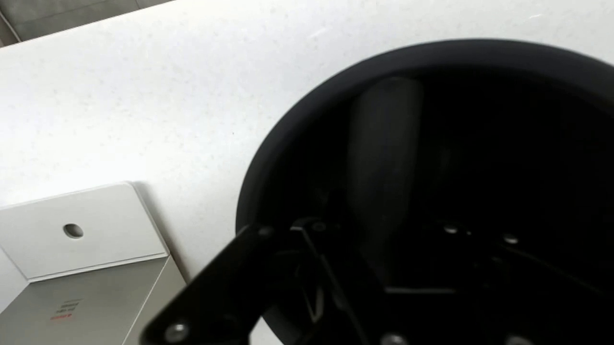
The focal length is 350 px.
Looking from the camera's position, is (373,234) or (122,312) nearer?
(373,234)

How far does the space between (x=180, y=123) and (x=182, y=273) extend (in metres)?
0.203

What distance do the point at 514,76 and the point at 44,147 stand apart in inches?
16.83

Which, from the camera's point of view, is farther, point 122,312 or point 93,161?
point 93,161

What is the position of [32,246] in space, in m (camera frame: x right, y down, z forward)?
(-0.315, 0.082, 0.401)

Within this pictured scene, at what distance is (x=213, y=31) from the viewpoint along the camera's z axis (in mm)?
319

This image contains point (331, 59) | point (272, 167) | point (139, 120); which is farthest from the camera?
point (139, 120)

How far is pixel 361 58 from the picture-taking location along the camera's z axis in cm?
33.0

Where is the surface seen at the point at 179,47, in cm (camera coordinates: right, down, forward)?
(-12.0, -11.7, 32.5)

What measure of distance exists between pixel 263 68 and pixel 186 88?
0.078 m

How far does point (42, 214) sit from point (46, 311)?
10.2 centimetres

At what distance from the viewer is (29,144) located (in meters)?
0.367

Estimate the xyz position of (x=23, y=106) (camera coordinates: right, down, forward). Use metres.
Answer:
(-0.283, -0.067, 0.349)

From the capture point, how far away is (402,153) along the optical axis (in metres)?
0.131

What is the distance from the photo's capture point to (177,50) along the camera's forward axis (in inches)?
12.84

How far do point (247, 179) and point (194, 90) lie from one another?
0.229 meters

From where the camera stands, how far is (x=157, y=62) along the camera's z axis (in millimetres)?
330

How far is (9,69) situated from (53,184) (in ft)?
0.405

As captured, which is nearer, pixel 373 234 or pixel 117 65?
pixel 373 234

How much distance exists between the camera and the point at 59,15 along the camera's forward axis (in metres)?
1.119

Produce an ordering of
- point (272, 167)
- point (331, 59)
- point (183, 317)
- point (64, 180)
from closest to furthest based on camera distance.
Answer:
point (183, 317)
point (272, 167)
point (331, 59)
point (64, 180)

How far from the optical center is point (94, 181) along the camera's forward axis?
38.7 cm

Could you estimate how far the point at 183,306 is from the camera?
8.7 cm
